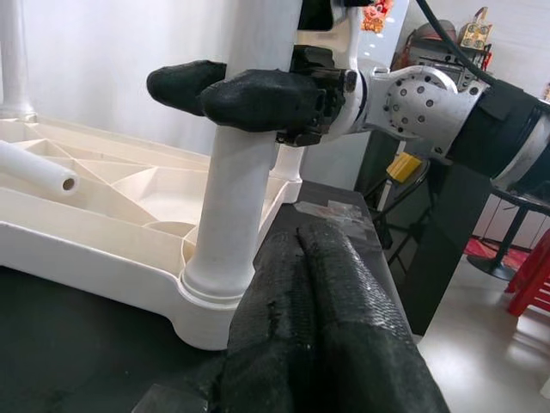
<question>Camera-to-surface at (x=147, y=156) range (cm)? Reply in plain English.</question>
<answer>In this image, the depth of the surface at (x=147, y=156) is roughly 49.5 centimeters.</answer>
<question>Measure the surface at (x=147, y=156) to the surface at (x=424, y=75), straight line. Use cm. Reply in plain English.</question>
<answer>The Euclidean distance from the surface at (x=147, y=156) to the surface at (x=424, y=75) measures 37.8 centimeters.</answer>
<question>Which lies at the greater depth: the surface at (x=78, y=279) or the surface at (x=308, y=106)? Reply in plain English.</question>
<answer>Checking the surface at (x=78, y=279) against the surface at (x=308, y=106), the farther from the camera turns out to be the surface at (x=78, y=279).</answer>
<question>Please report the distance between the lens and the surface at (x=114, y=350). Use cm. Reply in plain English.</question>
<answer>In this image, the depth of the surface at (x=114, y=350) is roughly 21.5 centimeters.</answer>
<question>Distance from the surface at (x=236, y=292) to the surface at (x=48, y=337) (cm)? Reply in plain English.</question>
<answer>Straight-line distance, the surface at (x=48, y=337) to the surface at (x=236, y=292): 11.7 centimeters.</answer>
